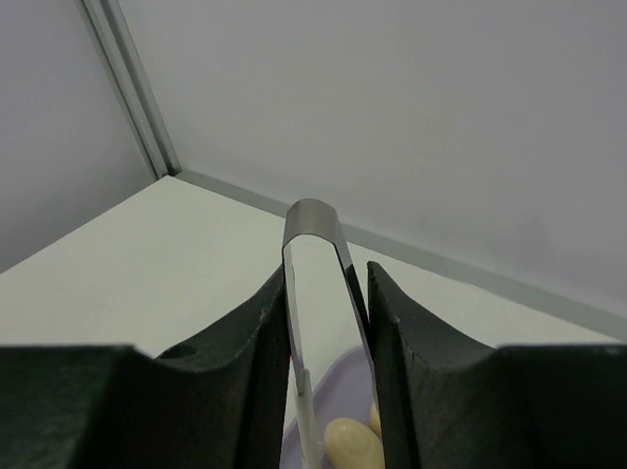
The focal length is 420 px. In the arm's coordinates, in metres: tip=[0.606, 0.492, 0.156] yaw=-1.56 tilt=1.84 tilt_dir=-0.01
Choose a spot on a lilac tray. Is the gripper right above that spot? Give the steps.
Lilac tray: pixel (344, 389)
Where the gripper would land: (350, 449)
Gap right in the picture ≈ -0.003 m
Gap up in the picture ≈ 0.040 m
Picture right, in the arm's axes = (cos(yaw), sin(yaw)) = (cos(-1.56), sin(-1.56)) = (0.011, -1.000)
Picture up, in the arm's axes = (-sin(yaw), cos(yaw)) = (1.000, 0.011)
Move = gap right × picture right + gap up × picture up = -0.003 × (0.011, -1.000) + 0.040 × (1.000, 0.011) = (0.040, 0.003) m
Target = tip + move = (0.606, 0.492) + (0.040, 0.003) = (0.646, 0.495) m
Length of the move = √(0.040² + 0.003²) = 0.040 m
Lined up (within 0.02 m)? 0.040 ≥ 0.02, so no
